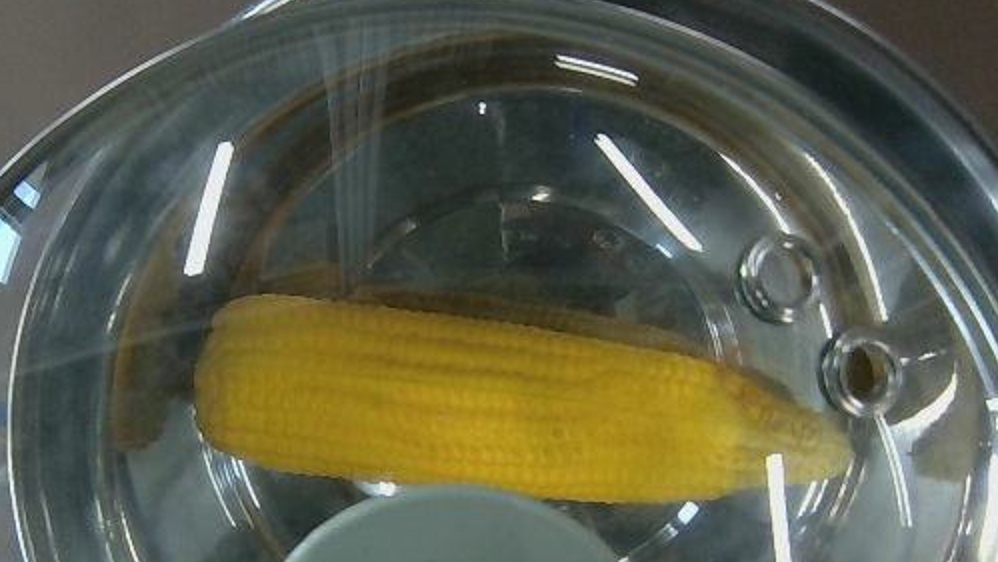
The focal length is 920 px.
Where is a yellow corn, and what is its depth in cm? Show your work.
Location: (495, 403)
Edges: (194, 373), (849, 442)
Size in pixels = √((849 - 194)² + (442 - 373)²) = 659 px
Actual size ≈ 17.7 cm
Depth = focal length × actual size / size in pixels = 920 × 17.7 / 659 = 24.7 cm
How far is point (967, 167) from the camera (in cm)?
18.2
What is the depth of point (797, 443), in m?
0.248
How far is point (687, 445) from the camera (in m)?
0.238
